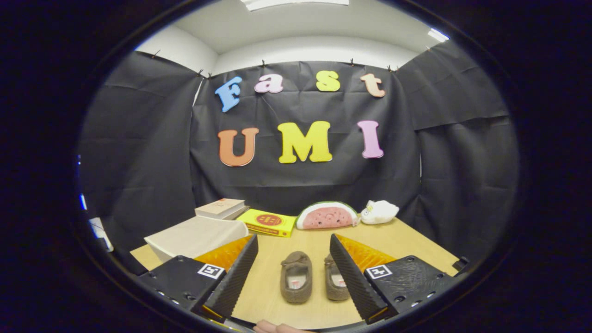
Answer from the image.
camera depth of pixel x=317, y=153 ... 1001 millimetres.
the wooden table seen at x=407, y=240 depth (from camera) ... 423 millimetres.
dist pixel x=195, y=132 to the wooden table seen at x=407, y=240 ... 1618 millimetres.
